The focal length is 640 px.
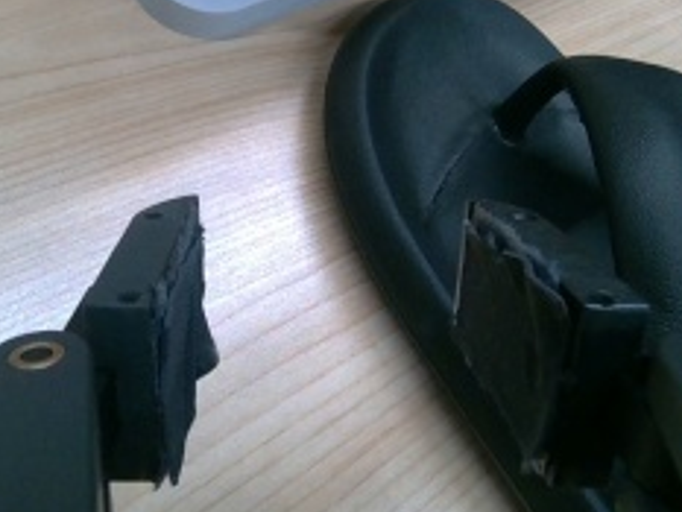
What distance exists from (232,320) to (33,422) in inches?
4.30

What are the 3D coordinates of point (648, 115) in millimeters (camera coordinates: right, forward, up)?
(79, 174, 37)

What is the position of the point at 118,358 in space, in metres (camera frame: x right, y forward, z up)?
(-0.026, 0.073, -0.012)

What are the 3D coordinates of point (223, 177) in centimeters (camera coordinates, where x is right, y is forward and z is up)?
(-3.5, 18.3, 2.3)

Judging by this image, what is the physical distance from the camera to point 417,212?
18.3 centimetres

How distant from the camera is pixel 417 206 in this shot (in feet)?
0.605

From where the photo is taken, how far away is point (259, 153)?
19.1 cm

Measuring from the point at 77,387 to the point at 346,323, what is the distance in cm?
12.1

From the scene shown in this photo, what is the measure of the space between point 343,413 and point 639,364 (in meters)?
0.104

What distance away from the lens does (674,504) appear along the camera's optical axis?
72 mm

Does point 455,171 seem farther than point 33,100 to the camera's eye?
Yes

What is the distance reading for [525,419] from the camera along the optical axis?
8.9 cm

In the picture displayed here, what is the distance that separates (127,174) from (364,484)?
0.344ft

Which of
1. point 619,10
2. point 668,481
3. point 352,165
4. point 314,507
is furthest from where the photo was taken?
point 619,10

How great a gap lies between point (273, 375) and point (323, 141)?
7.7cm

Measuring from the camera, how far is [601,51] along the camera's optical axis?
0.277 metres

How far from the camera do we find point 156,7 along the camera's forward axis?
18.9 centimetres

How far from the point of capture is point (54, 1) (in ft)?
0.592

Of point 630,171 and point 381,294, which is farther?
point 381,294

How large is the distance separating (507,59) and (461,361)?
110 mm

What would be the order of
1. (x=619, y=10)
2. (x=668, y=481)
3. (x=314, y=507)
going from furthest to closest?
(x=619, y=10), (x=314, y=507), (x=668, y=481)

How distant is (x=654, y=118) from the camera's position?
17.4 cm

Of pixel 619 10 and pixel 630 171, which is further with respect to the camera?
pixel 619 10
